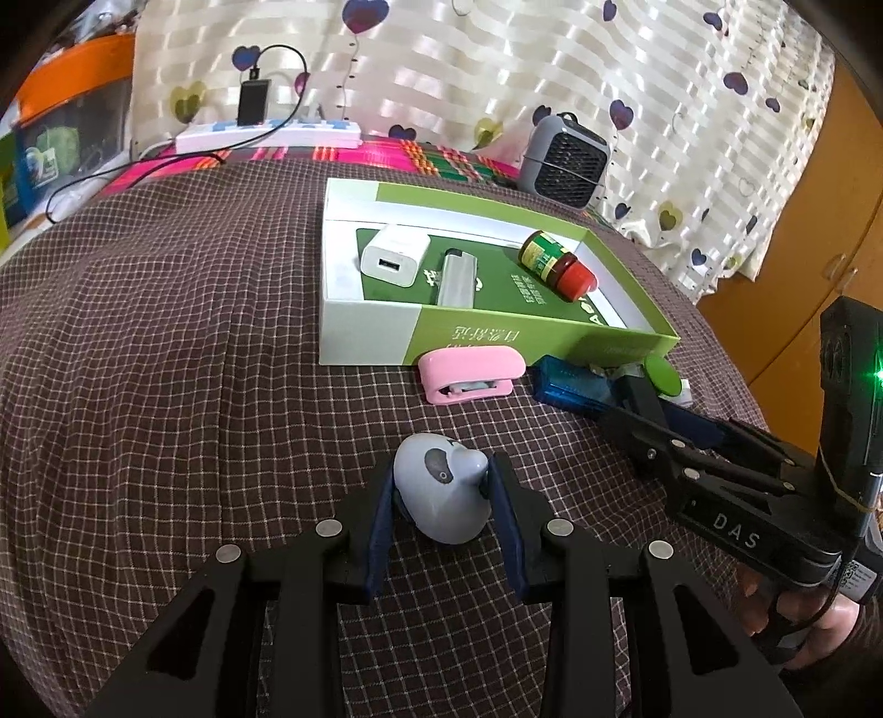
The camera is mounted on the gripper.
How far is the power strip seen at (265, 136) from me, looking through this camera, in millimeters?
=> 306 millimeters from the camera.
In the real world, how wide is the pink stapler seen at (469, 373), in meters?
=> It's about 0.025 meters across.
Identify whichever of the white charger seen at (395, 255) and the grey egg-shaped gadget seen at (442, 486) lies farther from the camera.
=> That would be the white charger.
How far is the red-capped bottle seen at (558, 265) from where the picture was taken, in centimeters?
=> Estimated at 22.7 centimeters.
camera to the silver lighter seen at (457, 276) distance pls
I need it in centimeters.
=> I'd say 19.9 centimeters.
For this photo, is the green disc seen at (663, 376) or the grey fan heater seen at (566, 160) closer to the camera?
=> The closer one is the green disc.
